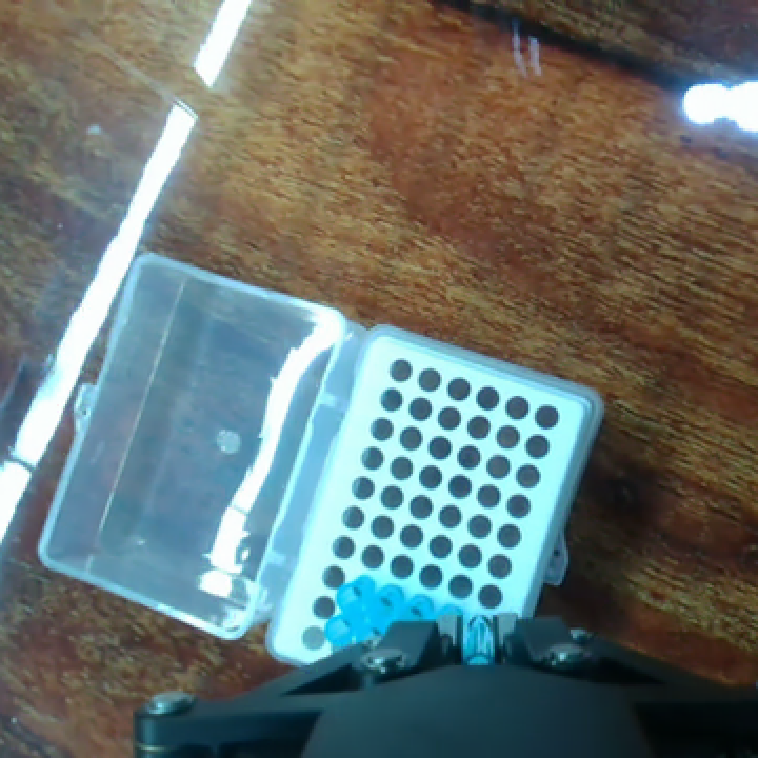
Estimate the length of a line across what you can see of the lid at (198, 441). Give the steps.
Real span ~ 13.3 cm
Endpoints: (146, 605), (248, 286)
Apparent span = sqrt((248 - 146)**2 + (605 - 286)**2) = 335 px
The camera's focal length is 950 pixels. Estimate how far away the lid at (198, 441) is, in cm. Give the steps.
Distance from the camera = focal length * real span / apparent span = 950 * 13.3 / 335 = 37.7 cm
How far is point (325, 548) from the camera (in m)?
0.321
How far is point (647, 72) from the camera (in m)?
0.380
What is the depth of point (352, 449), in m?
0.323
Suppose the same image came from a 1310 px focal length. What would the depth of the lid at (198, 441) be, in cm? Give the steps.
Distance from the camera = focal length * real span / apparent span = 1310 * 13.3 / 335 = 52.0 cm
